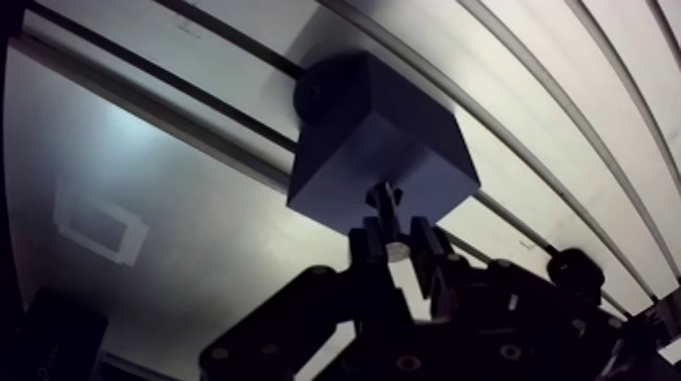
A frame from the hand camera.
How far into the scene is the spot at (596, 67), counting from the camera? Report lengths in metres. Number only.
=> 0.205
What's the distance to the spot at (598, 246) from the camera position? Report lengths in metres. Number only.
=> 0.327
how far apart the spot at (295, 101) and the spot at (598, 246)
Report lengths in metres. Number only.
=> 0.333
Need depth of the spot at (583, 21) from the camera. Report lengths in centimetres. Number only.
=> 19.0
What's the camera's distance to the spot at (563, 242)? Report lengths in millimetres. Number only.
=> 324
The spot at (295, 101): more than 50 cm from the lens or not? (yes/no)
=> No.
